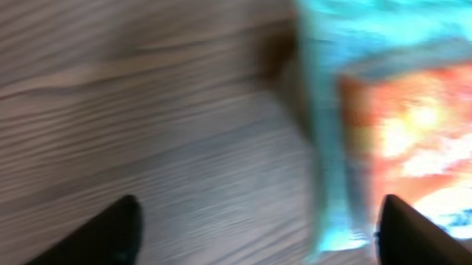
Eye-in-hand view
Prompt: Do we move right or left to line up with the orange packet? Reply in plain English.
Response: Looks like right.

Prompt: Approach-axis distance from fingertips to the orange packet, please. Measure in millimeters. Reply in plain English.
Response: 21 mm or so.

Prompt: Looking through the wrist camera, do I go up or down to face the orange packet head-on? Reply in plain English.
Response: Go up to aim at the orange packet.

